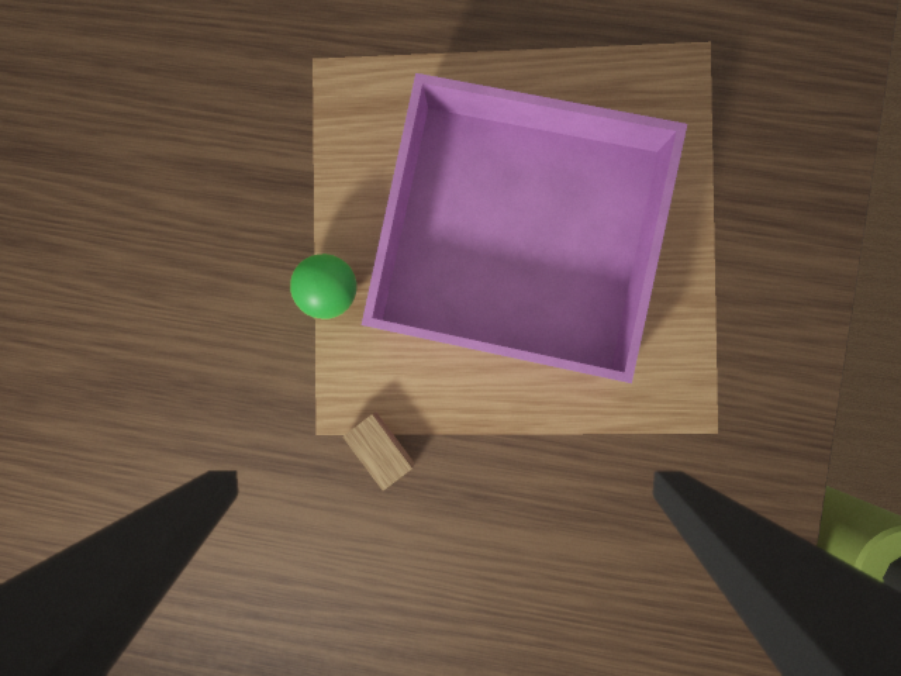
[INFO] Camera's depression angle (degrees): 87 deg
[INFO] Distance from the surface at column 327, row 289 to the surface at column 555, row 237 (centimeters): 19 centimetres
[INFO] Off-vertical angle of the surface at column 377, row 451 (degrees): 90 deg
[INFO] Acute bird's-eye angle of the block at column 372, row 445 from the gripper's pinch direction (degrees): 52 deg
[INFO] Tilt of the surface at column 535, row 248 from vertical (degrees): 90 deg
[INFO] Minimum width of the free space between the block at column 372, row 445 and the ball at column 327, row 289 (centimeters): 9 centimetres
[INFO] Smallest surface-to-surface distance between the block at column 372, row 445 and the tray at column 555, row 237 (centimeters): 7 centimetres
